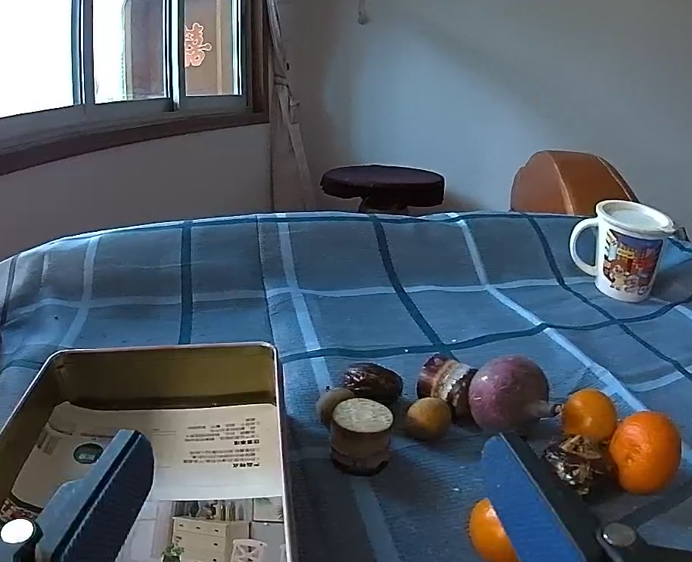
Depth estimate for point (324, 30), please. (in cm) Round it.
247
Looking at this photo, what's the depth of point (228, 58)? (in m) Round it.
2.23
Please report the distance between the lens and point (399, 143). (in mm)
2632
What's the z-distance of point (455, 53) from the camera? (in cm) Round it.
234
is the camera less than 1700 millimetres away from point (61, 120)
Yes.
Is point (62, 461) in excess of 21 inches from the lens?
No.
